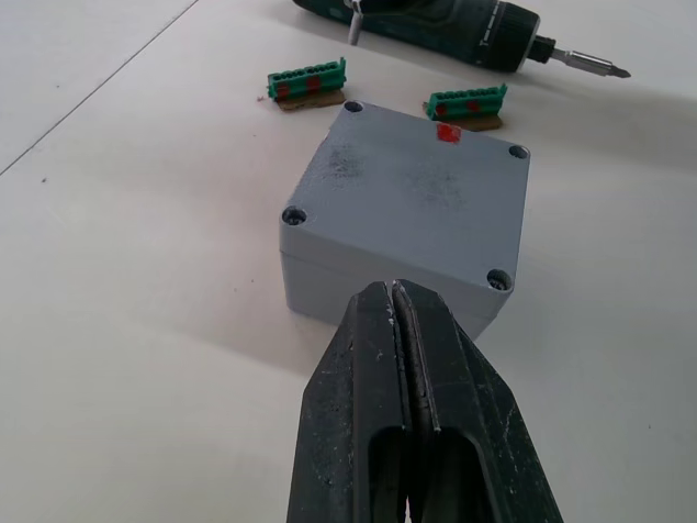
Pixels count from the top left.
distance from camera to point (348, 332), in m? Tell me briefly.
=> The estimated depth of point (348, 332) from the camera is 0.077 m.
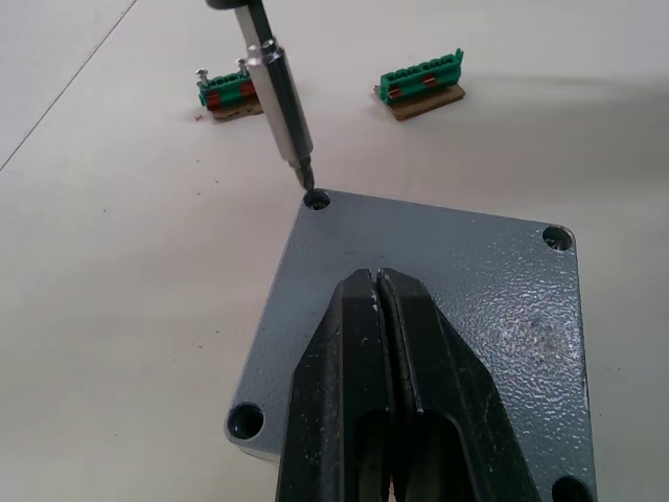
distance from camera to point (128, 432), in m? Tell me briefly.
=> The estimated depth of point (128, 432) from the camera is 0.123 m.
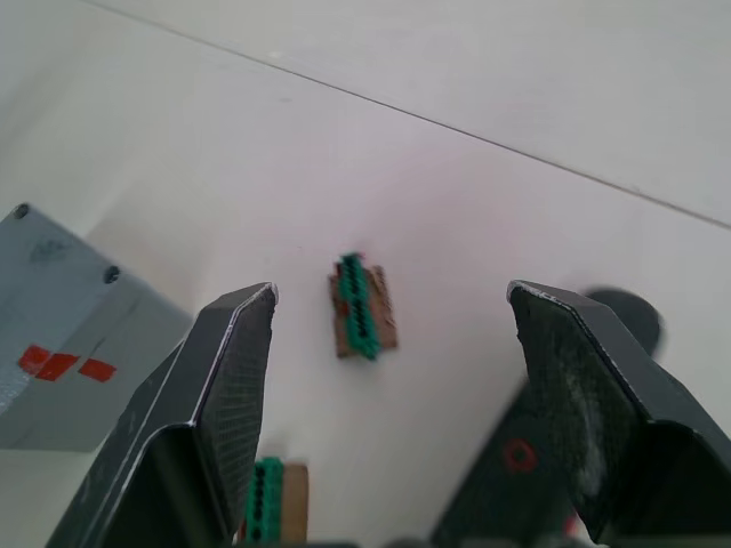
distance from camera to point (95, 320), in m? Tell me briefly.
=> The estimated depth of point (95, 320) from the camera is 0.150 m.
